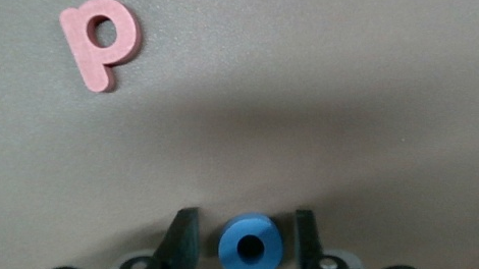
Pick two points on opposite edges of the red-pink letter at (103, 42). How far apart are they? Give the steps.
Actual size ≈ 2.5 cm
Endpoints: (73, 55), (138, 29)
Apparent size = √((138 − 73)² + (55 − 29)²) = 70 px
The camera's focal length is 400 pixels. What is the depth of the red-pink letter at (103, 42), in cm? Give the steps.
Distance = focal length × actual size / apparent size = 400 × 2.5 / 70 = 14.3 cm
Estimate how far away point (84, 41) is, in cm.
14.2
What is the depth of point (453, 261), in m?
0.167
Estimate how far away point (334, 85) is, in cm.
15.9
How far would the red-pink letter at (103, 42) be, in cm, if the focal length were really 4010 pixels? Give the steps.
Distance = focal length × actual size / apparent size = 4010 × 2.5 / 70 = 143.2 cm
